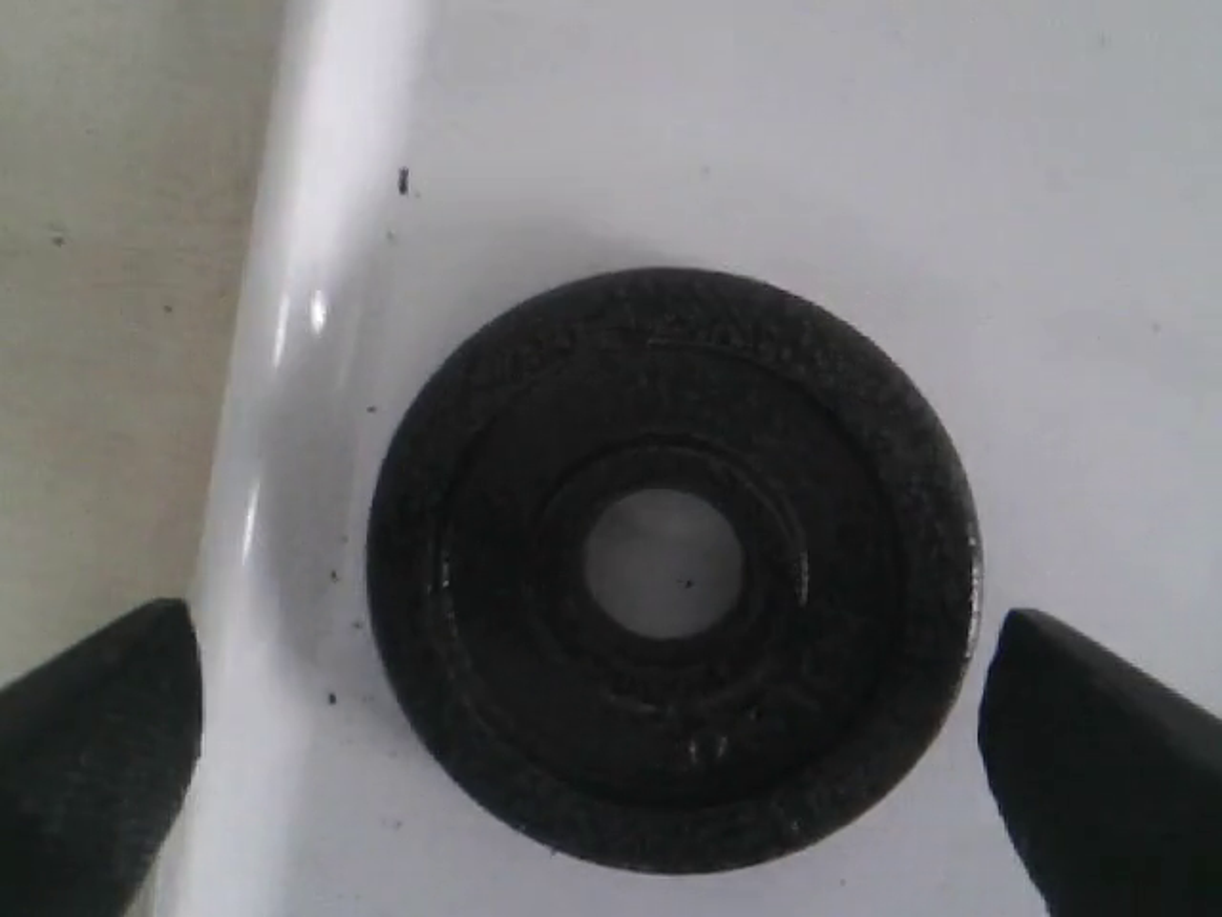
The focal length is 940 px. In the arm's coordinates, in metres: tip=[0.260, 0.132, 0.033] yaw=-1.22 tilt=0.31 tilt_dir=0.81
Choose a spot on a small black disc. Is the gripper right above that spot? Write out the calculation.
Small black disc: pixel (722, 746)
Spot straight below the gripper: (624, 612)
Error right in the image ≈ 0.016 m
Error up in the image ≈ -0.017 m
Image right, in the arm's axes = (cos(yaw), sin(yaw)) = (cos(-1.22), sin(-1.22)) = (0.344, -0.939)
Image up, in the arm's axes = (-sin(yaw), cos(yaw)) = (0.939, 0.344)
Move = error right * image right + error up * image up = 0.016 * (0.344, -0.939) + (-0.017) * (0.939, 0.344) = (-0.010, -0.021) m
Target = tip + move = (0.260, 0.132) + (-0.010, -0.021) = (0.250, 0.111) m
Length of the move = sqrt((-0.010)^2 + (-0.021)^2) = 0.023 m
Lined up (within 0.02 m)? 0.023 >= 0.02, so no
